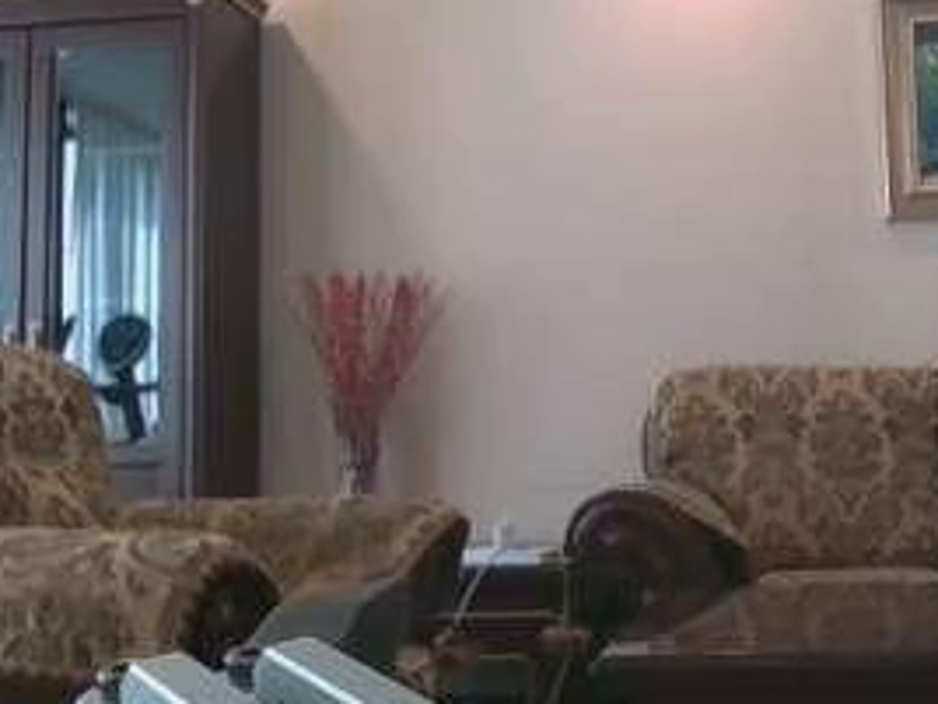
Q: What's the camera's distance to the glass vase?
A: 372.5 cm
